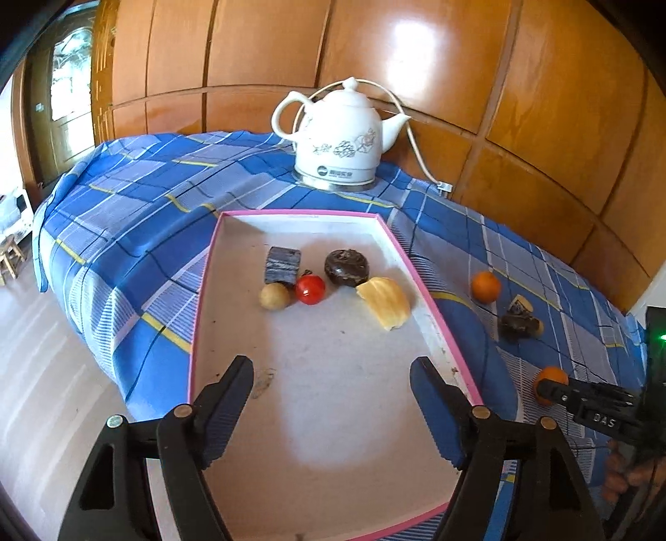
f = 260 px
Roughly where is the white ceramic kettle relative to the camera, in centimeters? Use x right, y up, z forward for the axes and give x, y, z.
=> (1.6, 23.0, 34.4)
